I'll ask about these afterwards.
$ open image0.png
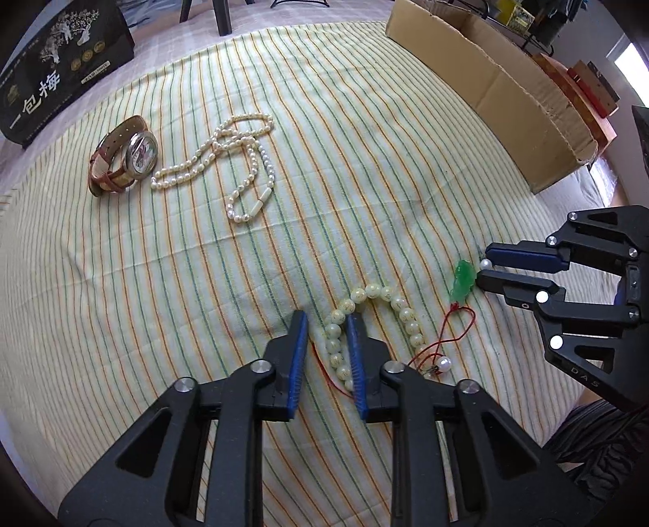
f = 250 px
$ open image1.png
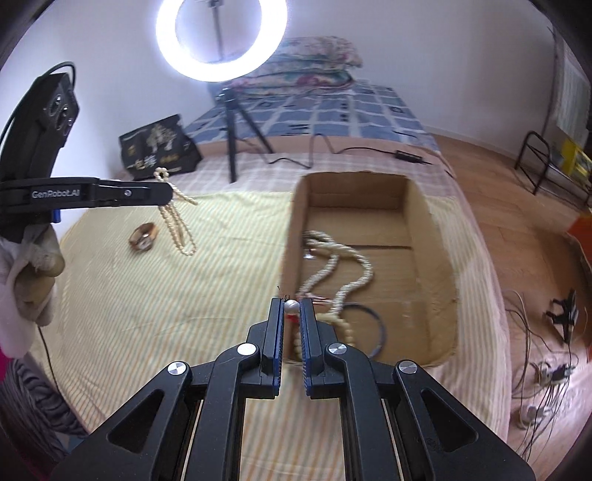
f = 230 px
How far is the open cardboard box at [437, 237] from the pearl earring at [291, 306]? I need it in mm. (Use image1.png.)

199 mm.

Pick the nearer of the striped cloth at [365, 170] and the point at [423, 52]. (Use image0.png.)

The striped cloth at [365, 170].

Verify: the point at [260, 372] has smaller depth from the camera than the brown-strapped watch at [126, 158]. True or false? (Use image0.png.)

True.

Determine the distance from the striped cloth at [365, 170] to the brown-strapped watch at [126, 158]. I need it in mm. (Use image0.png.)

150 mm.

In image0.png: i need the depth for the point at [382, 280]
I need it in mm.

126 mm.

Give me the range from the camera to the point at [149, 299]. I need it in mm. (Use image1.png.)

279 mm.

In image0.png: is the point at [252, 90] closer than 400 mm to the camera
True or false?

True.

